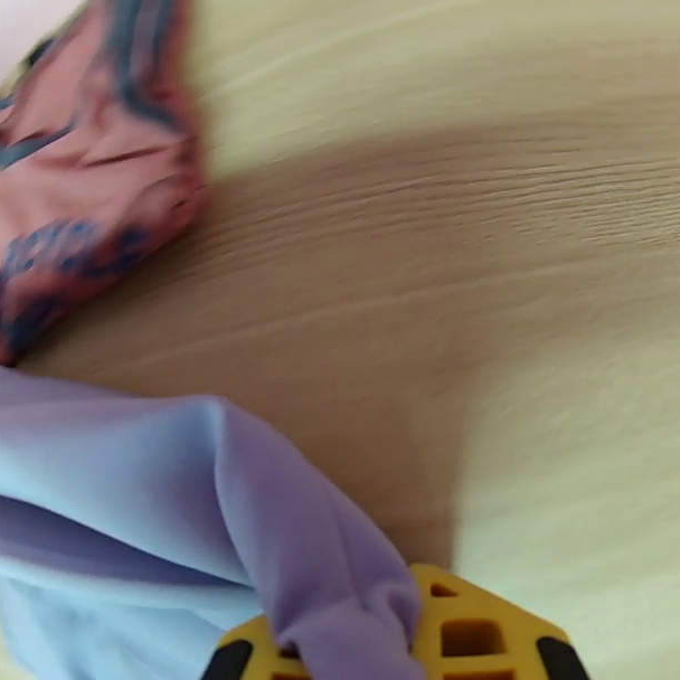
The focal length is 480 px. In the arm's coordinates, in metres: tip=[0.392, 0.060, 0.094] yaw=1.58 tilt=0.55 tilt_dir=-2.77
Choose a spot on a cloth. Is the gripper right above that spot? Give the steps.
Cloth: pixel (71, 178)
Going straight down, the gripper lands at: (442, 488)
Gap right in the image ≈ -0.170 m
Gap up in the image ≈ 0.139 m
Image right, in the arm's axes = (cos(yaw), sin(yaw)) = (cos(1.58), sin(1.58)) = (-0.009, 1.000)
Image up, in the arm's axes = (-sin(yaw), cos(yaw)) = (-1.000, -0.009)
Move = gap right × image right + gap up × image up = -0.170 × (-0.009, 1.000) + 0.139 × (-1.000, -0.009) = (-0.137, -0.171) m
Target = tip + move = (0.392, 0.060) + (-0.137, -0.171) = (0.255, -0.111) m
Distance to move = √((-0.137)² + (-0.171)²) = 0.219 m
Lined up (within 0.02 m)? 0.219 ≥ 0.02, so no
